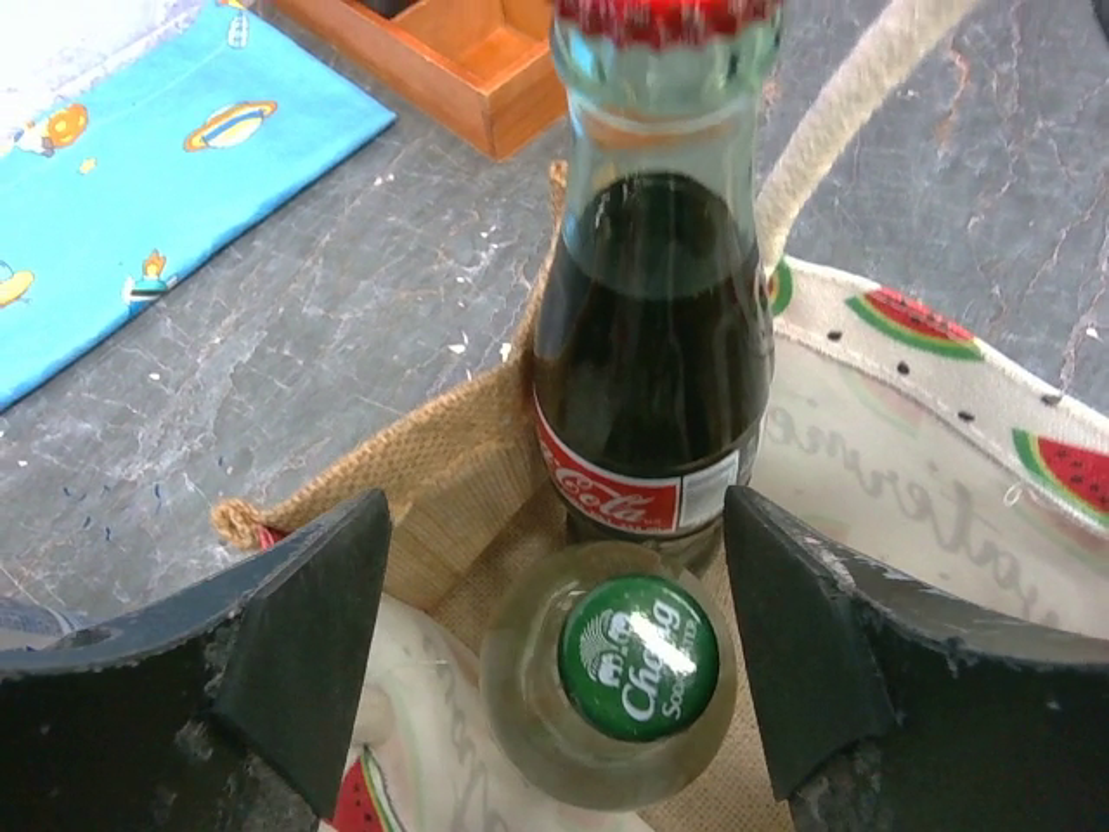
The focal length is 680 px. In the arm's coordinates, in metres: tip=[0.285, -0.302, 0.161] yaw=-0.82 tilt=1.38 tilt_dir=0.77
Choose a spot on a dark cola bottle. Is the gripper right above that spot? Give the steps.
Dark cola bottle: at (650, 338)
Spot straight below the gripper: (594, 631)
Error right in the picture ≈ 0.022 m
Error up in the picture ≈ 0.015 m
Picture right, in the arm's axes = (cos(yaw), sin(yaw)) = (cos(-0.82), sin(-0.82)) = (0.682, -0.731)
Picture up, in the arm's axes = (-sin(yaw), cos(yaw)) = (0.731, 0.682)
Move = error right × picture right + error up × picture up = 0.022 × (0.682, -0.731) + 0.015 × (0.731, 0.682) = (0.026, -0.006) m
Target = tip + move = (0.285, -0.302) + (0.026, -0.006) = (0.311, -0.308) m
Distance to move = √(0.026² + (-0.006)²) = 0.027 m
Lined up (within 0.02 m)? 0.027 ≥ 0.02, so no
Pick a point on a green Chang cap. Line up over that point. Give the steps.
Green Chang cap: at (636, 656)
Spot straight below the gripper: (594, 631)
Error right in the picture ≈ 0.017 m
Error up in the picture ≈ -0.033 m
Picture right, in the arm's axes = (cos(yaw), sin(yaw)) = (cos(-0.82), sin(-0.82)) = (0.682, -0.731)
Picture up, in the arm's axes = (-sin(yaw), cos(yaw)) = (0.731, 0.682)
Move = error right × picture right + error up × picture up = 0.017 × (0.682, -0.731) + (-0.033) × (0.731, 0.682) = (-0.013, -0.035) m
Target = tip + move = (0.285, -0.302) + (-0.013, -0.035) = (0.272, -0.337) m
Distance to move = √((-0.013)² + (-0.035)²) = 0.037 m
Already lined up (within 0.02 m)? 0.037 ≥ 0.02, so no
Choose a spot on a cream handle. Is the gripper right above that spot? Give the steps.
Cream handle: at (836, 122)
Spot straight below the gripper: (594, 631)
Error right in the picture ≈ 0.059 m
Error up in the picture ≈ 0.053 m
Picture right, in the arm's axes = (cos(yaw), sin(yaw)) = (cos(-0.82), sin(-0.82)) = (0.682, -0.731)
Picture up, in the arm's axes = (-sin(yaw), cos(yaw)) = (0.731, 0.682)
Move = error right × picture right + error up × picture up = 0.059 × (0.682, -0.731) + 0.053 × (0.731, 0.682) = (0.079, -0.007) m
Target = tip + move = (0.285, -0.302) + (0.079, -0.007) = (0.364, -0.309) m
Distance to move = √(0.079² + (-0.007)²) = 0.079 m
Lined up (within 0.02 m)? 0.079 ≥ 0.02, so no
